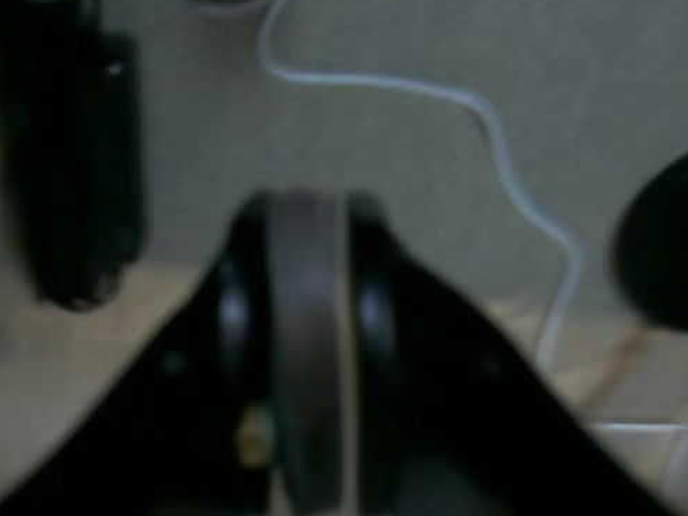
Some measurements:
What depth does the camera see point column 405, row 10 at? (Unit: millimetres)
677
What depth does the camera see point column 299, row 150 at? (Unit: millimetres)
733
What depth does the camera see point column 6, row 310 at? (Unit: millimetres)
797
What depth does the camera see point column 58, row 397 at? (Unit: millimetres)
854
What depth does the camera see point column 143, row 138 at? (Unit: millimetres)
717
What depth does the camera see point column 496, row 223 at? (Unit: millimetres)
785
